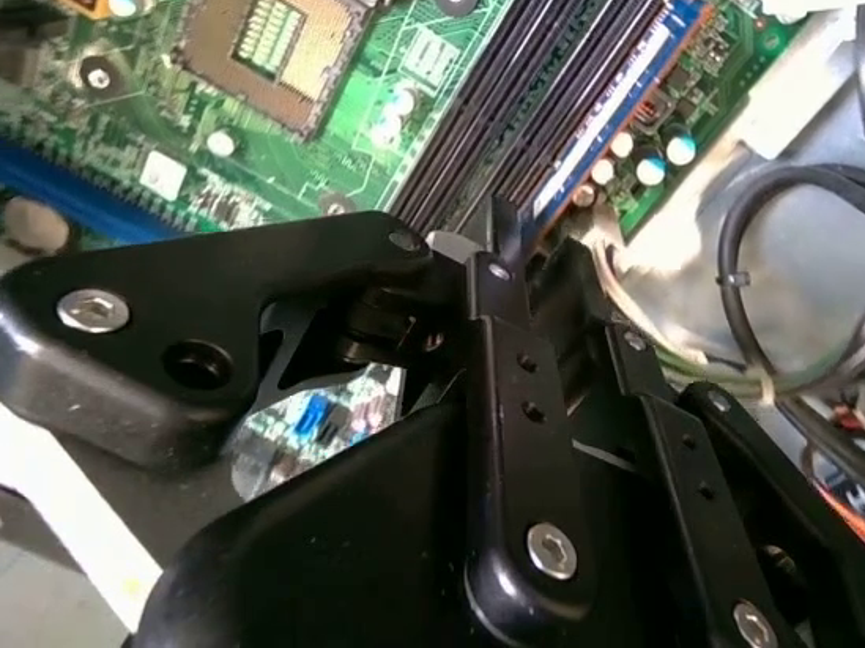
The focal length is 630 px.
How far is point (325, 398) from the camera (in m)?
0.235
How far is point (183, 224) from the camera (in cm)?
20.1
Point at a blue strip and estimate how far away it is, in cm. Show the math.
Location: (37, 178)
Opposite edges: (72, 222), (92, 184)
Span in the image = √((92 − 72)² + (222 − 184)²) = 43 px
Real span ≈ 1.3 cm
Distance from the camera = focal length × real span ÷ span in the image = 630 × 1.3 ÷ 43 = 19.0 cm
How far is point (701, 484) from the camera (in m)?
0.084
